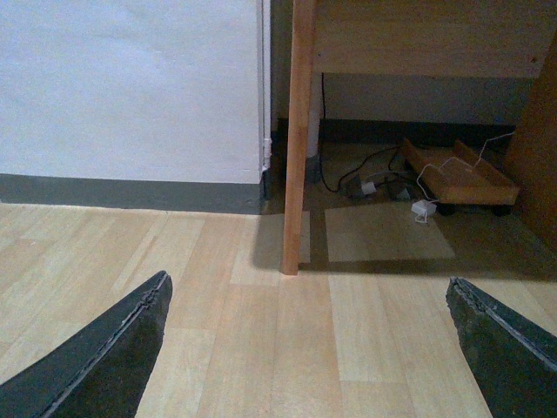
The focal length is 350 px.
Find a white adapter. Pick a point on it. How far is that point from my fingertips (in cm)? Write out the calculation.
Where the fingertips would meet: at (308, 287), depth ≈ 10.2 cm
White adapter: at (422, 208), depth ≈ 111.0 cm
Ahead = object depth - fingertip depth = 111.0 - 10.2 = 100.8 cm
Right of the fingertips ≈ 45.4 cm
Down from the fingertips ≈ -3.9 cm
Straight-line distance = sqrt(ahead^2 + right^2 + down^2) = sqrt(100.8^2 + 45.4^2 + (-3.9)^2) = 110.6 cm
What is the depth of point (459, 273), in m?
0.89
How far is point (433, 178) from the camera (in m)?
1.19
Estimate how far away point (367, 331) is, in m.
0.73
